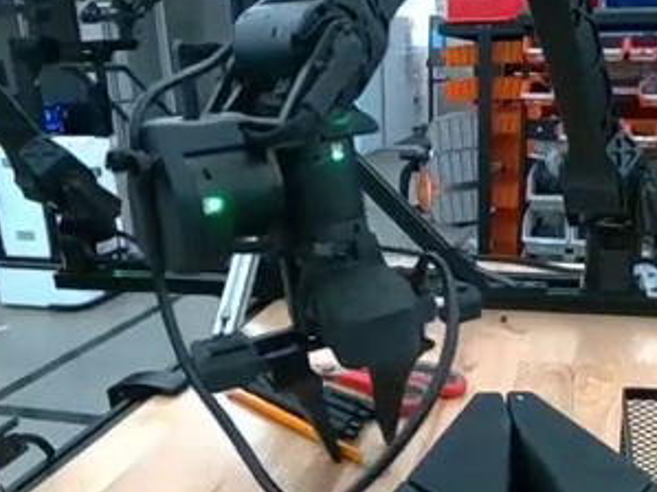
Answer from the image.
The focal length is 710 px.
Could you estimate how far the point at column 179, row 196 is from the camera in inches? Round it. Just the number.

14

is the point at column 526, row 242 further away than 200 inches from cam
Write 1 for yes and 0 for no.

0

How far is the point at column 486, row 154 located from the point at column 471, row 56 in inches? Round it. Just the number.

14

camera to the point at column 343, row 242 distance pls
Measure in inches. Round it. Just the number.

15

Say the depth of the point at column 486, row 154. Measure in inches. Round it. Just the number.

91

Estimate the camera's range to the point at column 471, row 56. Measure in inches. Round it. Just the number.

95

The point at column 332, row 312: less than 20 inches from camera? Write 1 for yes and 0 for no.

1

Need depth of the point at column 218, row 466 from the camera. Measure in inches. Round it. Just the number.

18

